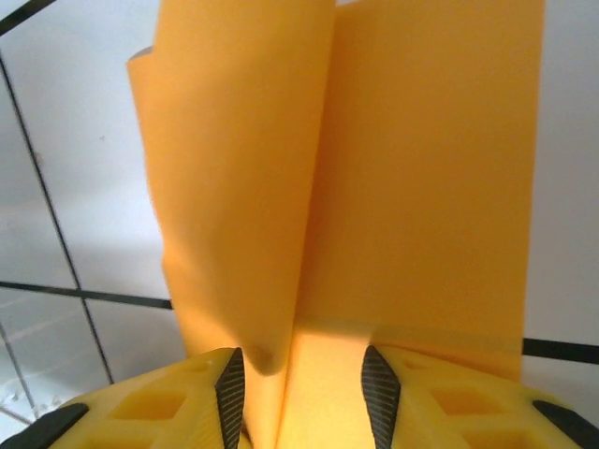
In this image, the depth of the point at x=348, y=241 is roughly 3.3 in.
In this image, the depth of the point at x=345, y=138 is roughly 3.0 in.
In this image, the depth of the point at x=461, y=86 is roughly 2.6 in.
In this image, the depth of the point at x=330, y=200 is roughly 3.3 in.
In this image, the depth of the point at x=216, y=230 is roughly 3.8 in.
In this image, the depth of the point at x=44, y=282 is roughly 6.6 in.
